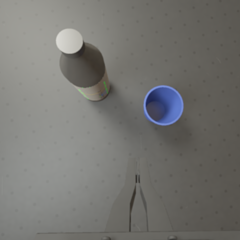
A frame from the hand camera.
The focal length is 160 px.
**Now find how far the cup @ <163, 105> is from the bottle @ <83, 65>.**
approx. 8.7 in

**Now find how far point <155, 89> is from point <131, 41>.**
approx. 6.5 in

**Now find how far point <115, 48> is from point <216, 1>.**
approx. 11.6 in

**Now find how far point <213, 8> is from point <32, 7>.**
approx. 17.5 in

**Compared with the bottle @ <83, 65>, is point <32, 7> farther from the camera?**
yes

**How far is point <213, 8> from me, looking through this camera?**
approx. 15.9 in

